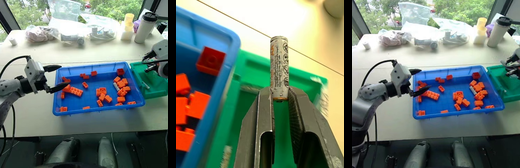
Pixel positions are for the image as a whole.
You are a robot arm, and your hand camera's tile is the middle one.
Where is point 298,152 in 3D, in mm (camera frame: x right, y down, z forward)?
(17, 31, 61)

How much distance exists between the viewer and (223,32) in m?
0.160

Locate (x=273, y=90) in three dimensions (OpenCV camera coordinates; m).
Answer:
(0.010, 0.005, 0.094)

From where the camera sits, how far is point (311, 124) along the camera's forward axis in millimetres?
58

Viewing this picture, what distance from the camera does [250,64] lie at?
0.152 meters

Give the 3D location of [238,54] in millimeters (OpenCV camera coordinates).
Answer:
(-22, -30, 145)

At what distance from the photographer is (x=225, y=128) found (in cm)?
11.9

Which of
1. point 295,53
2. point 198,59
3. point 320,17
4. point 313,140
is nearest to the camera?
point 313,140

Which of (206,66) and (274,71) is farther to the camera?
(206,66)

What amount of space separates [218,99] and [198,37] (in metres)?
0.092

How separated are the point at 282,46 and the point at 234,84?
0.190ft

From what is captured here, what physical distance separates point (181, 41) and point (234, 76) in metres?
0.117

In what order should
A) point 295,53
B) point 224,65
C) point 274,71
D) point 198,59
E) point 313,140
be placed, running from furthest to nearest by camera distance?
point 295,53
point 198,59
point 224,65
point 274,71
point 313,140

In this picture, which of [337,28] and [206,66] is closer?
[206,66]

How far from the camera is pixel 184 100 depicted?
0.530 feet

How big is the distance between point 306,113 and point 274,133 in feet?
0.060

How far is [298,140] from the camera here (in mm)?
61

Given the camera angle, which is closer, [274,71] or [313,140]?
[313,140]

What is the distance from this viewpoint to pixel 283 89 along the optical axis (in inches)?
3.70

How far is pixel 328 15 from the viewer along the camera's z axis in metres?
0.361

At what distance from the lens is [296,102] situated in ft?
0.238

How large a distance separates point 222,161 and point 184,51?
0.155 m
